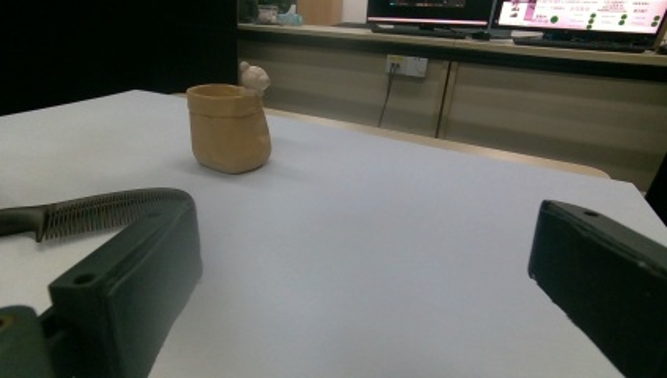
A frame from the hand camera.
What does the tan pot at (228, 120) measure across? I'd estimate 7.7 cm.
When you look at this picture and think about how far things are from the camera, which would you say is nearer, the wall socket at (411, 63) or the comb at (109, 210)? Should be the comb.
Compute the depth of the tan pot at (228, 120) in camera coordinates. Roughly 32.9 cm.
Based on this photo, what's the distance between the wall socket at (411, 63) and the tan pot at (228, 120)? approx 123.2 cm
